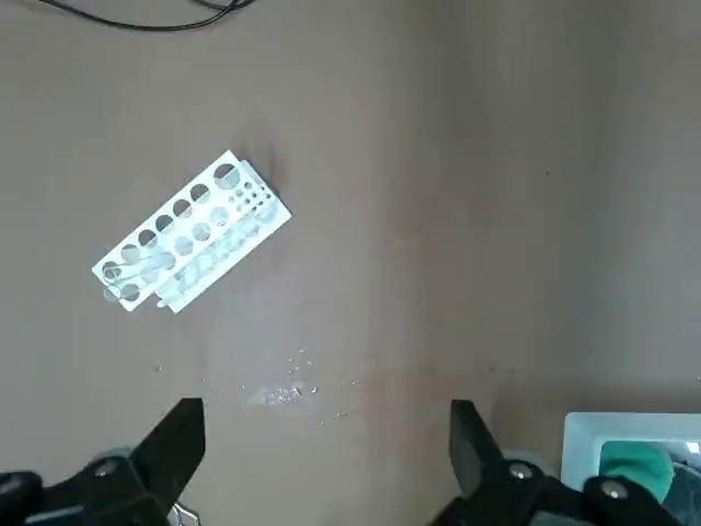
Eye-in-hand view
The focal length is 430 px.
Prompt: Give the lateral move that would center the gripper on the white perforated rack located at (220, 216). Use a full sentence.
Response: The lateral move that lines the hand up with the white perforated rack located at (220, 216) is 15.3 cm to the left.

Prompt: how far forward must the claw go to be level with the white perforated rack located at (220, 216)
Use a full sentence.
Response: Counting only the direction the gripper points, the white perforated rack located at (220, 216) is ahead of the jaw tips by 35.5 cm.

